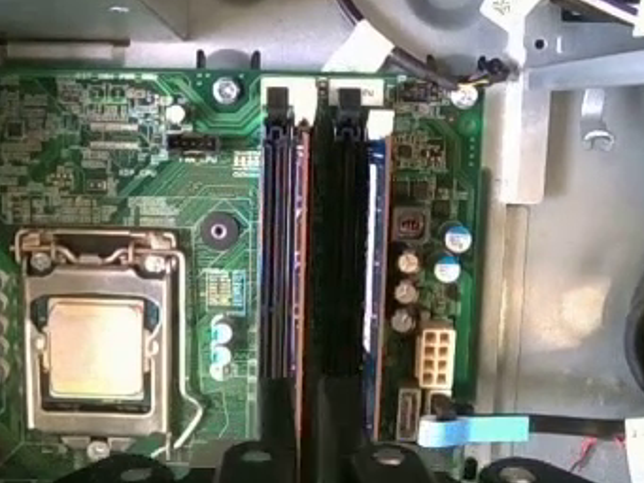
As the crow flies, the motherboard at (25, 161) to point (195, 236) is 5.8 cm.
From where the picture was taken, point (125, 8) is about 15.5 cm away.
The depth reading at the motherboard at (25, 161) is 22.3 cm.
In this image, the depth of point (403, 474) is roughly 11.6 cm.
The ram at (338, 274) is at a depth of 22.1 cm.
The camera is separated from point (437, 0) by 23.5 cm.
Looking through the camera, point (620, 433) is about 24.5 cm away.
